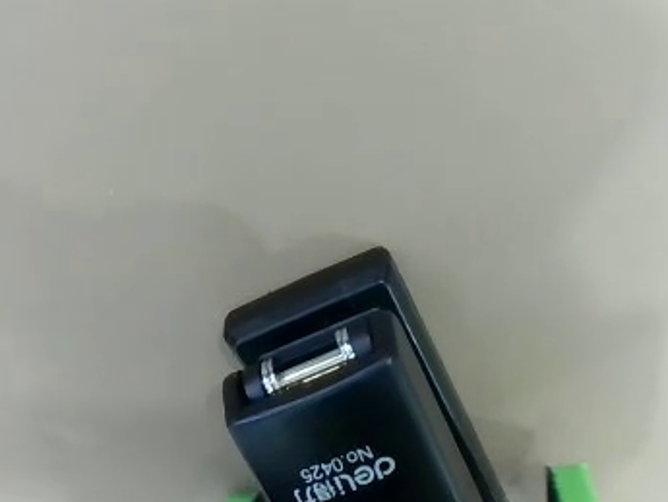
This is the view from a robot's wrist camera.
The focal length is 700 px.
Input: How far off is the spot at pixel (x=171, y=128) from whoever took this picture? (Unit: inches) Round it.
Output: Somewhere near 5 inches.
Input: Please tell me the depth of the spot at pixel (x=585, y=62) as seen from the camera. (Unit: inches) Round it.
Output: 4 inches, roughly.
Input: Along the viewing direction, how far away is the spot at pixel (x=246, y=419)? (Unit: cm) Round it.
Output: 10 centimeters.
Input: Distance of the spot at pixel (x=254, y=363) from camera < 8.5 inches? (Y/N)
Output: Y
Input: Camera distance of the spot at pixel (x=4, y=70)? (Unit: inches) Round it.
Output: The depth is 4 inches.
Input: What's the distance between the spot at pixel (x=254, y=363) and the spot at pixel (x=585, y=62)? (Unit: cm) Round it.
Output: Just about 7 centimeters.
